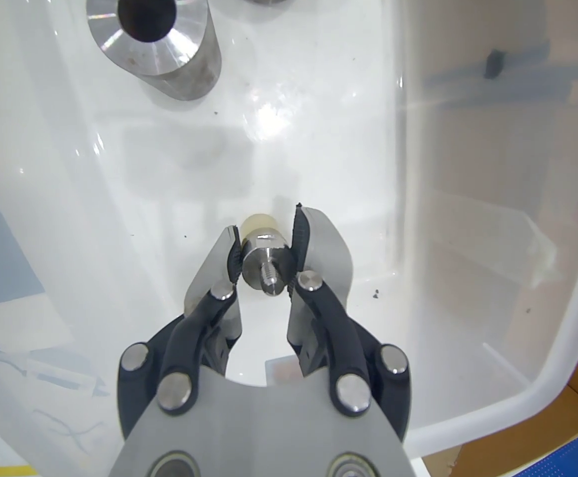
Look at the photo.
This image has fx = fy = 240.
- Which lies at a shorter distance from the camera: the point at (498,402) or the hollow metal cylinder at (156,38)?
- The closer one is the hollow metal cylinder at (156,38).
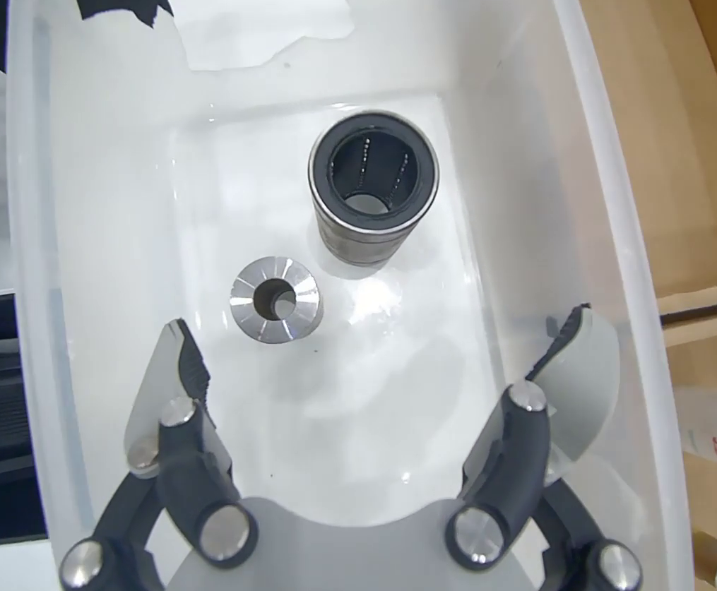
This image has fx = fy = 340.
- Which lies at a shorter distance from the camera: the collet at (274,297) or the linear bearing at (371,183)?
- The closer one is the collet.
